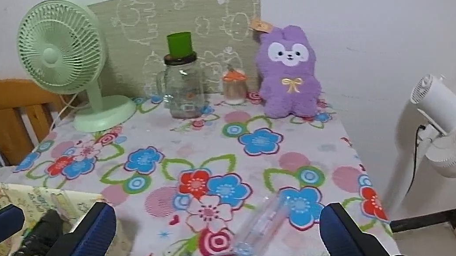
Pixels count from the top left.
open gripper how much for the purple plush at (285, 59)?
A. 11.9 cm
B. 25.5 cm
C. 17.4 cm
A
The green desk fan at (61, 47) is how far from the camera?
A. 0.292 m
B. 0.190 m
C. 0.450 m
C
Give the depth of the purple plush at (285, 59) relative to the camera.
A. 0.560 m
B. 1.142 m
A
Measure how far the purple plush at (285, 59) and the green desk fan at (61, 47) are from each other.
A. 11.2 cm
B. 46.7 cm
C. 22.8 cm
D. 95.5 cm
B
